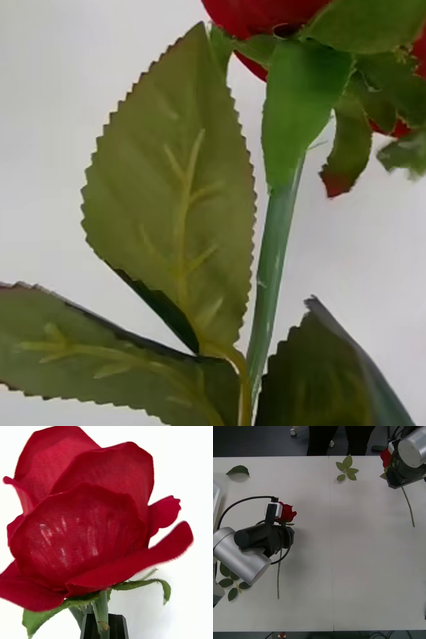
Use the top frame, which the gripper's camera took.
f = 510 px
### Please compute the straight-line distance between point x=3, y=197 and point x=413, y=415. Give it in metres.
approximately 0.256 m

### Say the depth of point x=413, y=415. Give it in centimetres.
approximately 29.4 cm

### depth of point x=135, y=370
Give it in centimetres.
approximately 9.2 cm

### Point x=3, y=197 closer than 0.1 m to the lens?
no

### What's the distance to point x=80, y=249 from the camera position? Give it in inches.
approximately 9.4 in

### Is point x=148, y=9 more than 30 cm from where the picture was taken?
no

